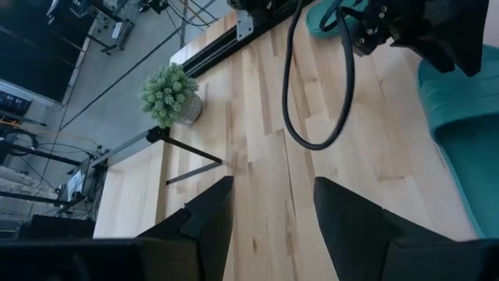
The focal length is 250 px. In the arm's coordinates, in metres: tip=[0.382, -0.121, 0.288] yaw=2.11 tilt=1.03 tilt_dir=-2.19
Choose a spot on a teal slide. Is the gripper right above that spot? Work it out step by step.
Teal slide: at (460, 97)
Going straight down, the gripper lands at: (387, 257)
Gap right in the picture: about 0.121 m
Gap up in the picture: about 0.141 m
Picture right, in the arm's axes = (cos(yaw), sin(yaw)) = (cos(2.11), sin(2.11)) = (-0.513, 0.858)
Picture up, in the arm's axes = (-sin(yaw), cos(yaw)) = (-0.858, -0.513)
Move = gap right * picture right + gap up * picture up = 0.121 * (-0.513, 0.858) + 0.141 * (-0.858, -0.513) = (-0.183, 0.031) m
Target = tip + move = (0.382, -0.121) + (-0.183, 0.031) = (0.199, -0.090) m
Distance to move = sqrt((-0.183)^2 + 0.031^2) = 0.186 m
Lined up (within 0.02 m)? 0.186 >= 0.02, so no
